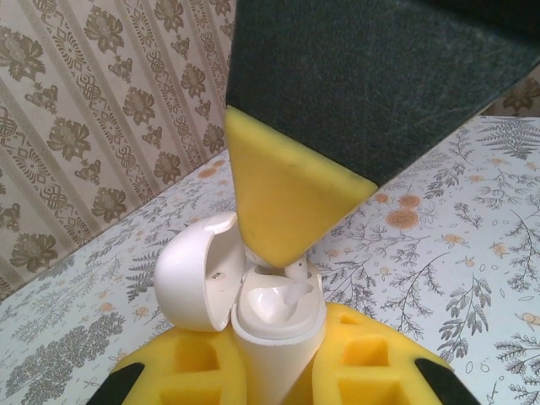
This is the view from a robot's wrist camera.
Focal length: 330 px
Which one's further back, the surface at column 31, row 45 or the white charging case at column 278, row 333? The surface at column 31, row 45.
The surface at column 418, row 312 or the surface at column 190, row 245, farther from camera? The surface at column 418, row 312.
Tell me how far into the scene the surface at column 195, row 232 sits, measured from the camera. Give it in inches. About 2.8 in.
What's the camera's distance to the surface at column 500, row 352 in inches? About 10.7 in.
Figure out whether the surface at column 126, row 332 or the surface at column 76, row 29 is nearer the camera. The surface at column 126, row 332.
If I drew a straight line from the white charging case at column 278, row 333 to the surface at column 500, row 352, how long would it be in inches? About 11.8 in.
